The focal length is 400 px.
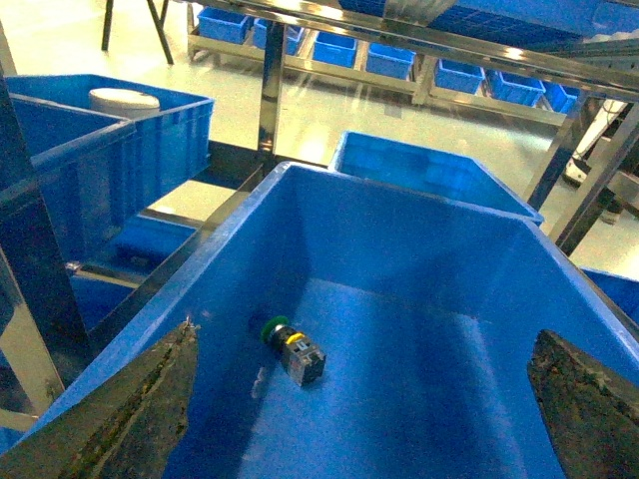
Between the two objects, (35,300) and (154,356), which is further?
(35,300)

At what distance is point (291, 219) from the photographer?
22.52 inches

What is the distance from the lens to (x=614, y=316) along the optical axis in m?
0.344

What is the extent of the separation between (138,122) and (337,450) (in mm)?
554

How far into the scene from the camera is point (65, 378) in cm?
32.2

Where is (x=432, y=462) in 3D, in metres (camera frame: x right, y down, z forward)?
(0.102, 0.207, 0.380)

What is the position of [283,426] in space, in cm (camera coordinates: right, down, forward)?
(-4.2, 17.2, 38.0)

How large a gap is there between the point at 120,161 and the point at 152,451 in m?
0.572

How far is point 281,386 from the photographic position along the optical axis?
0.420 m

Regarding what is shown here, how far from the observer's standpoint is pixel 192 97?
94.6cm

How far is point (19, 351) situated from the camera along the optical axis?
0.296 metres

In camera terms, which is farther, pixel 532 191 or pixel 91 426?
pixel 532 191

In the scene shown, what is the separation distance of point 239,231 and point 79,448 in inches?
11.86

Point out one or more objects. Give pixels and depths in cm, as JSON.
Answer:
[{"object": "green button", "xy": [292, 349], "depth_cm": 42.4}]

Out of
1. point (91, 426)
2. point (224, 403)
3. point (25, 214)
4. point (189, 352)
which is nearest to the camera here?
point (91, 426)

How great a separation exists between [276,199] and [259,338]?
0.553ft

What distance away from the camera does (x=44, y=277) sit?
0.273 meters

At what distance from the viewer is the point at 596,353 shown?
1.098 ft
